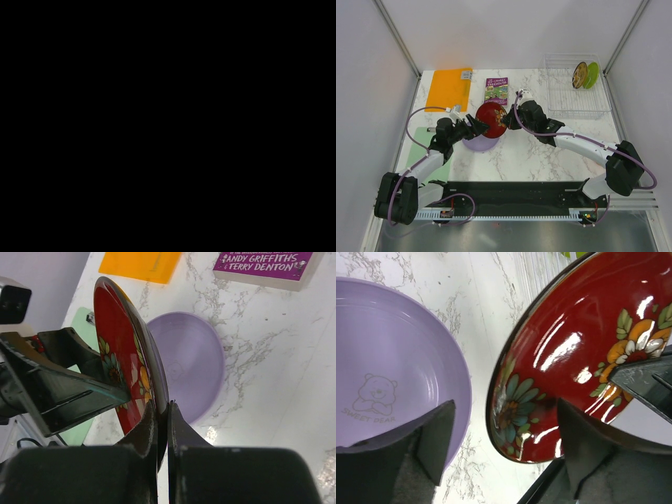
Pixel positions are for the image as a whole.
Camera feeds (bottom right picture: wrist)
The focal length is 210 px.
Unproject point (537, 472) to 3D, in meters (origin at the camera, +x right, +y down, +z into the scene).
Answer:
(0.060, 0.186, 0.405)

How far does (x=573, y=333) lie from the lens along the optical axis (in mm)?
121

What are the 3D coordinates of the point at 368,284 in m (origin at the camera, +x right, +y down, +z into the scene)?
(-0.120, -0.082, 0.177)

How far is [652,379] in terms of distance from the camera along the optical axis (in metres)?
0.170

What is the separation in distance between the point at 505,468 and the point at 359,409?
0.230 m

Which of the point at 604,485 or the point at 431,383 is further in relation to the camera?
the point at 431,383

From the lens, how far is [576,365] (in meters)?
0.141

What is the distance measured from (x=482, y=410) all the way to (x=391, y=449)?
9.41 inches

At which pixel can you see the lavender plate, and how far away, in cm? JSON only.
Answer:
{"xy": [388, 357], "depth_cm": 20.9}

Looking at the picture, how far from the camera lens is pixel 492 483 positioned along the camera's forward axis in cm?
30.5

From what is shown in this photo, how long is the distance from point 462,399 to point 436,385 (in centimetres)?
3.6

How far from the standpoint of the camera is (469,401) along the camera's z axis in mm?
253

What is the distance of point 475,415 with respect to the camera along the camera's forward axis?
295mm

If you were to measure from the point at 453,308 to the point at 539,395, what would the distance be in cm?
21.0

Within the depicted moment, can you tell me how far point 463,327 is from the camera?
29.6 centimetres

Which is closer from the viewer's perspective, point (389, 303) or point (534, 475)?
point (389, 303)

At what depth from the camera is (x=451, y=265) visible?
0.292 meters

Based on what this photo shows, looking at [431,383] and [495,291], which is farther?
[495,291]
